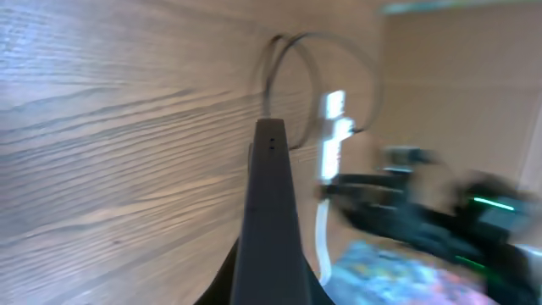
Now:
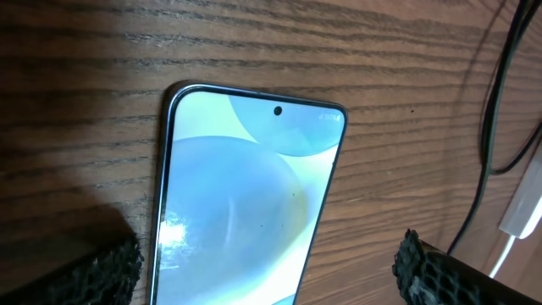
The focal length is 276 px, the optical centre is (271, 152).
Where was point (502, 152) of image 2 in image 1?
[293, 138]
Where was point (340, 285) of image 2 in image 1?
[220, 216]
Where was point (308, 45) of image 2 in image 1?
[174, 126]
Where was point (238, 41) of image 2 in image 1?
[151, 132]
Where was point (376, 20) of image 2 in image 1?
[197, 110]
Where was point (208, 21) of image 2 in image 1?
[141, 130]
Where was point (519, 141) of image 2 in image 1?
[302, 130]
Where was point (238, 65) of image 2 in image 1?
[152, 139]
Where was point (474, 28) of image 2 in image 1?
[245, 96]
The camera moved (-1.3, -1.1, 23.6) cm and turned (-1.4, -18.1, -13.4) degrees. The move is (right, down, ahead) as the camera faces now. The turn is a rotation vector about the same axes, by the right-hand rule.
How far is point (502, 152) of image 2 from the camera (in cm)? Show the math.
In image 1: (293, 138)
Lens distortion: small
With the camera's turn undone = (293, 138) rotated by (1.4, 18.1, 13.4) degrees = (389, 147)
Parallax in x = 389 - 502 = -113 px
Pixels from centre = 389 - 271 = 118 px
Depth = (focal length * move right - pixels from centre * move ahead) / parallax = (276 * (-1.3) - 118 * 23.6) / (-113) = (-358.8 - 2784.8) / (-113) = -3143.6 / (-113) = 27.8 cm
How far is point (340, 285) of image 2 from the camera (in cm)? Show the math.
In image 1: (220, 216)
Lens distortion: small
With the camera's turn undone = (220, 216) rotated by (1.4, 18.1, 13.4) degrees = (295, 205)
Parallax in y = 205 - 285 = -80 px
Pixels from centre = 205 - 152 = 53 px
Depth = (focal length * move down - pixels from centre * move ahead) / parallax = (276 * (-1.1) - 53 * 23.6) / (-80) = (-303.6 - 1250.8) / (-80) = -1554.4 / (-80) = 19.4 cm
